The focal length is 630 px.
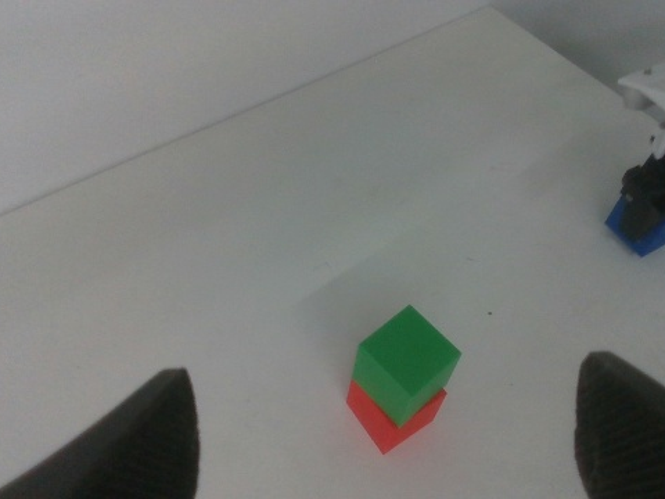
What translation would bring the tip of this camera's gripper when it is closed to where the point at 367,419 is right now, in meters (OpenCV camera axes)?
(0.014, 0.096, 0.344)

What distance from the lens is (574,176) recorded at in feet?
2.195

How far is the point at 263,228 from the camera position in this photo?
604 mm

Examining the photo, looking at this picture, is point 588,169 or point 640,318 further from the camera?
point 588,169

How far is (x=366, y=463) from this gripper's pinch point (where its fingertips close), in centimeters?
36.9

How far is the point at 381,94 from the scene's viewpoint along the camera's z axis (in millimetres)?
738

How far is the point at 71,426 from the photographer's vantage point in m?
0.477

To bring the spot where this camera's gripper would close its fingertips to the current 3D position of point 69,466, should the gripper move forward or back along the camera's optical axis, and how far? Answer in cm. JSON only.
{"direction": "back", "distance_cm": 3.2}

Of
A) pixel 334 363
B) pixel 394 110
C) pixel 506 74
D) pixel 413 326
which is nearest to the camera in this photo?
pixel 413 326

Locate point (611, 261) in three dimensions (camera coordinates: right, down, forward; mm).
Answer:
(272, 11, 596)

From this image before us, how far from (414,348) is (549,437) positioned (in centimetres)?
16.2

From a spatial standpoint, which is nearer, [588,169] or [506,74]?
[588,169]

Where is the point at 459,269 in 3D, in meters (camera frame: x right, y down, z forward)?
(0.119, 0.019, 0.582)

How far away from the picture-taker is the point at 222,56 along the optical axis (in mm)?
603

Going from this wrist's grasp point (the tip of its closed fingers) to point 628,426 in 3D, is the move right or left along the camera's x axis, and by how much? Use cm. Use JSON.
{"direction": "right", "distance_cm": 3.3}

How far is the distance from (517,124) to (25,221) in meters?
0.524

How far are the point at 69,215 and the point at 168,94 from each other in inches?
5.70

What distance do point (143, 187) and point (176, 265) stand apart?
0.340 feet

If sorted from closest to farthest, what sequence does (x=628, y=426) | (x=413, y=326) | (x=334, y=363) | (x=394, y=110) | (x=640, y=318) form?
(x=628, y=426)
(x=413, y=326)
(x=334, y=363)
(x=640, y=318)
(x=394, y=110)

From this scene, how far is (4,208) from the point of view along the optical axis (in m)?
0.577

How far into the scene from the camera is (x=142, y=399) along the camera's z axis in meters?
0.104

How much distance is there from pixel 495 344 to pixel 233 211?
0.276 m

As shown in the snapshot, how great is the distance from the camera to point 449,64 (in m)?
0.785

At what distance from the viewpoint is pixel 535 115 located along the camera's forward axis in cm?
73.1

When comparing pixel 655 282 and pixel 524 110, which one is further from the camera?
pixel 524 110

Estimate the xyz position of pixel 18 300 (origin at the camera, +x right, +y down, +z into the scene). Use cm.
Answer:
(-26.0, 4.2, 54.4)

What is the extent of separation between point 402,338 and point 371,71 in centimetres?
45.2
